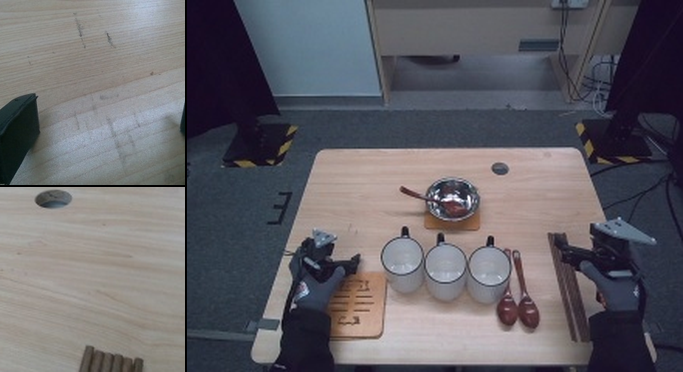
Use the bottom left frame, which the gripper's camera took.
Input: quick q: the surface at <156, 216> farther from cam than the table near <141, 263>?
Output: Yes.
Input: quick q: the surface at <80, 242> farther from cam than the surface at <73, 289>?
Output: Yes.
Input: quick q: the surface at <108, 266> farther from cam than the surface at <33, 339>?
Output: Yes.
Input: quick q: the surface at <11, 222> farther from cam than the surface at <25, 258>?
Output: Yes.
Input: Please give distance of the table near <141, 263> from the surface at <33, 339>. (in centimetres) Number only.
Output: 13.7
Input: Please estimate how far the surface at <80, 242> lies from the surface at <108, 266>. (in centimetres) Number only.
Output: 4.8
